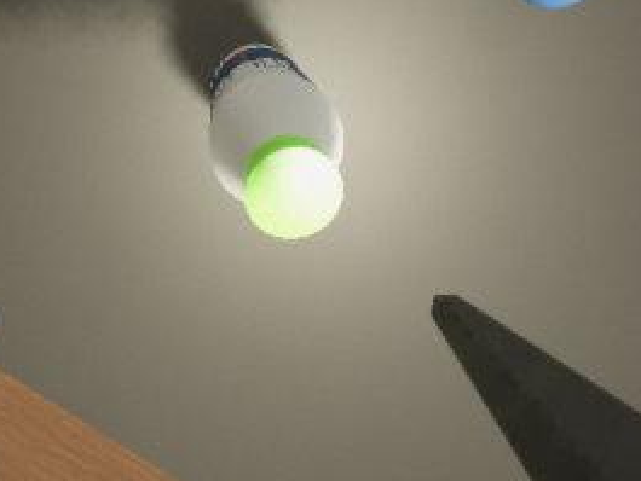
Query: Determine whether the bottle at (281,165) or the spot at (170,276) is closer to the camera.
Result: the bottle at (281,165)
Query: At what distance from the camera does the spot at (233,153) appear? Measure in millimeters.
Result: 165 millimeters
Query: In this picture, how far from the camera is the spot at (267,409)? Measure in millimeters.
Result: 404 millimeters
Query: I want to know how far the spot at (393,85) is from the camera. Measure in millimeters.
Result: 293 millimeters
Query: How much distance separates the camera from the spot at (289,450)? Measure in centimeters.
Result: 43.2 centimeters
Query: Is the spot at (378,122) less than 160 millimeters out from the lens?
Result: no
